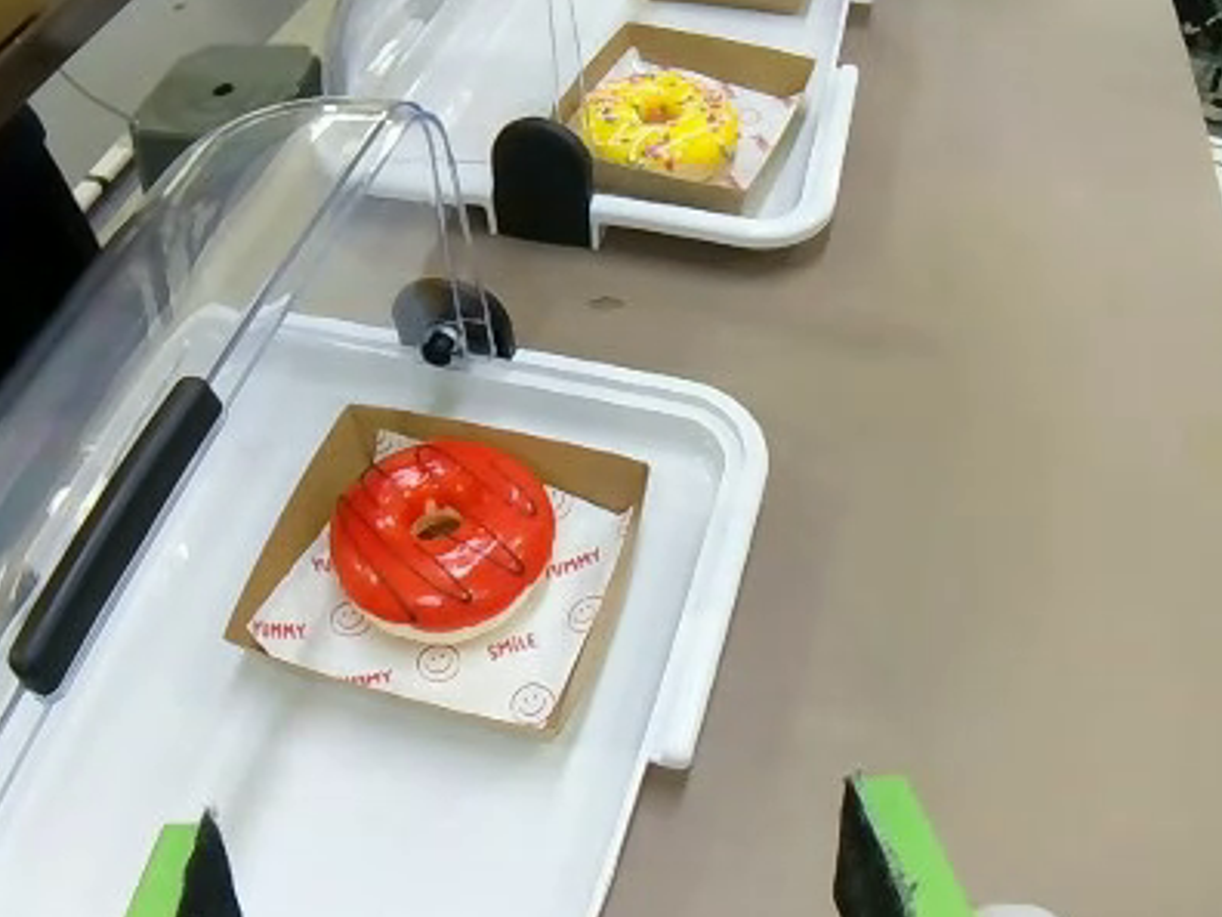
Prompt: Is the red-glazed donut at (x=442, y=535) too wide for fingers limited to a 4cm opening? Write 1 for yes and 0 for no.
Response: 1

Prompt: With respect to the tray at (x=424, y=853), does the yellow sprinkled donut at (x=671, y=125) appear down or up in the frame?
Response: Up.

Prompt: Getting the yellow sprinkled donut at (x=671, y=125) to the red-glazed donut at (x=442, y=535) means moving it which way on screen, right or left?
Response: Left.

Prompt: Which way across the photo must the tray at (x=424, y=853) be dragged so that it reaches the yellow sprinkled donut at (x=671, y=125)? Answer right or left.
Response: Right.

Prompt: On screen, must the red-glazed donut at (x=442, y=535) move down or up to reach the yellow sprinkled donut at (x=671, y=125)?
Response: Up.

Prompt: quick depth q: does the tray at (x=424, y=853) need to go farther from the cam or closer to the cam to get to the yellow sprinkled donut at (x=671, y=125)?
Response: Farther.

